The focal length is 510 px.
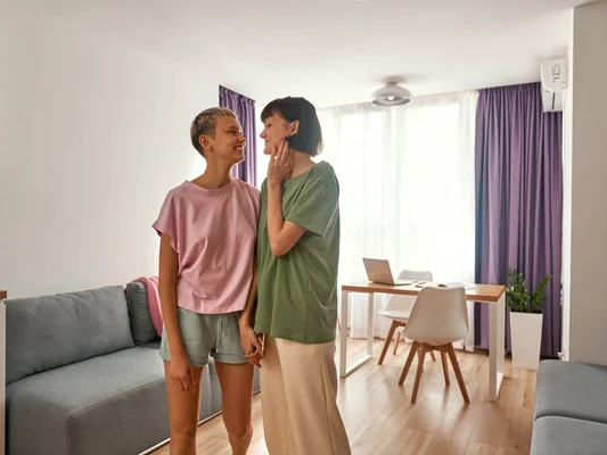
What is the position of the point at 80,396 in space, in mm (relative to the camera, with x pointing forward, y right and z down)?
(2257, -996, 755)

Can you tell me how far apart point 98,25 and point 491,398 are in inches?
138

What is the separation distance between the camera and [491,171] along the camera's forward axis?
15.6 feet

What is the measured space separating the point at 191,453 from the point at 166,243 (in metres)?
0.63

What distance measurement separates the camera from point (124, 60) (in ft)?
11.8

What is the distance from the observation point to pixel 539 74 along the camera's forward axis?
4.34 m

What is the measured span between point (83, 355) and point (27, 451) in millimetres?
679

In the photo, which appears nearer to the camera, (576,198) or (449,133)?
(576,198)

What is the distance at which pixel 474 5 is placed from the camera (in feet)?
9.64

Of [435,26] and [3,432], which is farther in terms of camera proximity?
[435,26]

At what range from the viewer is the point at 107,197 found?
3.47 metres

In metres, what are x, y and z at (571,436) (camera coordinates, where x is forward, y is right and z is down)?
(1.74, 0.91, 0.71)

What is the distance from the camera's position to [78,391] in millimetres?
2305

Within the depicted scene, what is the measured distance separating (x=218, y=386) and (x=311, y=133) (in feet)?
6.72

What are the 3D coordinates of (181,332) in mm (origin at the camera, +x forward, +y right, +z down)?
(1503, -361, 312)

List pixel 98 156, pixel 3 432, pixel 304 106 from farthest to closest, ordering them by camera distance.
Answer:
pixel 98 156 → pixel 3 432 → pixel 304 106

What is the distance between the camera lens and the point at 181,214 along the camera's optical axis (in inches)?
58.9

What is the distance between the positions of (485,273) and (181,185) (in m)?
3.92

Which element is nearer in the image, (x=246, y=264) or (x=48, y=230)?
(x=246, y=264)

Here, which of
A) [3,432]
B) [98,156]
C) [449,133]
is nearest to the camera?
[3,432]

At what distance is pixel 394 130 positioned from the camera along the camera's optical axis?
5.28 m

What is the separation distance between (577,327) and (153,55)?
3.42 metres

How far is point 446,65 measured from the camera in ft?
13.4
